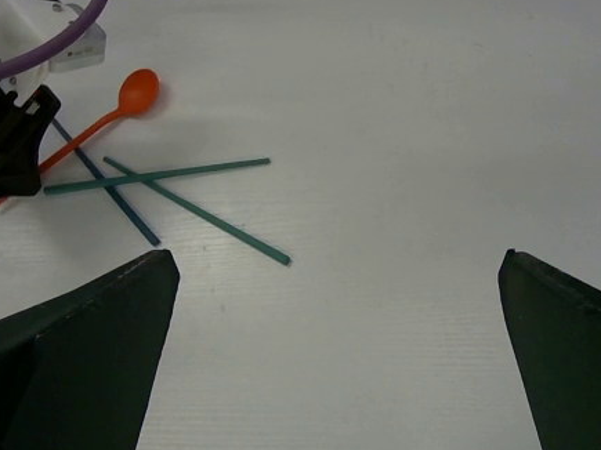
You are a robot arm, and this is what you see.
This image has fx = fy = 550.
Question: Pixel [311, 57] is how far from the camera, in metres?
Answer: About 0.487 metres.

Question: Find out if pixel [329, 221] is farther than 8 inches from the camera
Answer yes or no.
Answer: Yes.

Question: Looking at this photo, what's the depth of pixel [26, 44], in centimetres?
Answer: About 34.3 centimetres.

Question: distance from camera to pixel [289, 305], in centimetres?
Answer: About 42.3 centimetres.

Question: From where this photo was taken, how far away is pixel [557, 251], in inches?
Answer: About 16.3 inches.

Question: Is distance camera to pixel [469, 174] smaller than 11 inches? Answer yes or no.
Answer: No.

